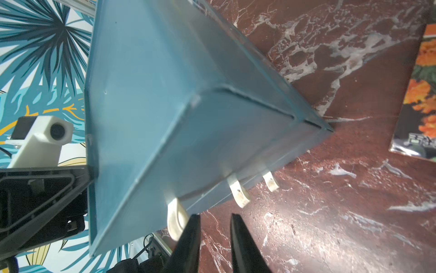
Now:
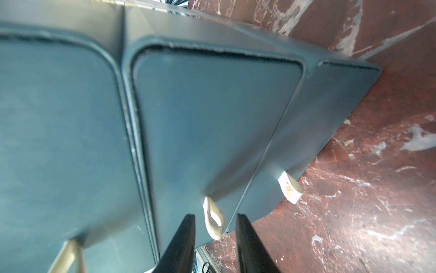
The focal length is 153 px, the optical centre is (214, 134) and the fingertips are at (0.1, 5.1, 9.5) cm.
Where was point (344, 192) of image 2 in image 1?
[294, 189]
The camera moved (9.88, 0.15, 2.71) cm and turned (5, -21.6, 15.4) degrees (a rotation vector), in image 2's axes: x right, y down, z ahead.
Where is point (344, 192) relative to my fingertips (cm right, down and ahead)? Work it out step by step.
Same point in image 1: (294, 189)
Lens distortion: small
Corrected for the turn = (294, 189) rotated by (-5, 21.6, -15.4) degrees = (419, 186)
Parallax in x = 419 - 344 = 75 px
Pixels from centre = 419 - 214 = 205 px
Depth = (focal length × move right - pixels from centre × move ahead) / parallax = (153 × 9.88 - 205 × 2.71) / 75 = (1511.64 - 555.55) / 75 = 956.09 / 75 = 12.7 cm
Right of the camera ≈ 10.8 cm
Down from the camera ≈ 4.5 cm
From the fingertips = (right, down, depth) - fingertips = (10.8, 4.5, 12.7) - (0.1, 5.1, 9.5) = (10.7, -0.6, 3.2) cm
If I closed now, would that point be between the fingertips? no
